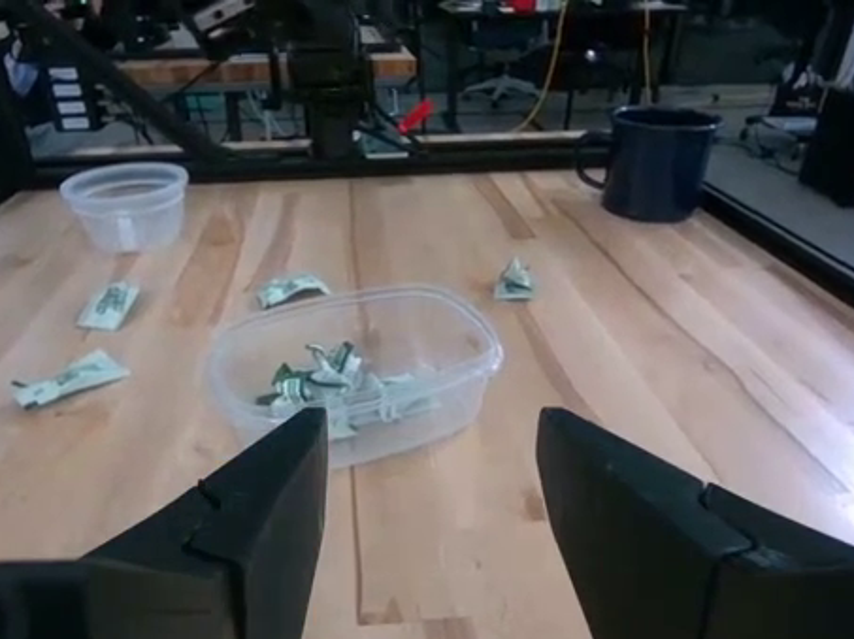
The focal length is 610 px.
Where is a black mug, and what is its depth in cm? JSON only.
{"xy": [656, 159], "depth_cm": 55.5}
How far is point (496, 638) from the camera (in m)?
0.23
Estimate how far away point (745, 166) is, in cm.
318.0
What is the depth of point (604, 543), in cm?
8.2
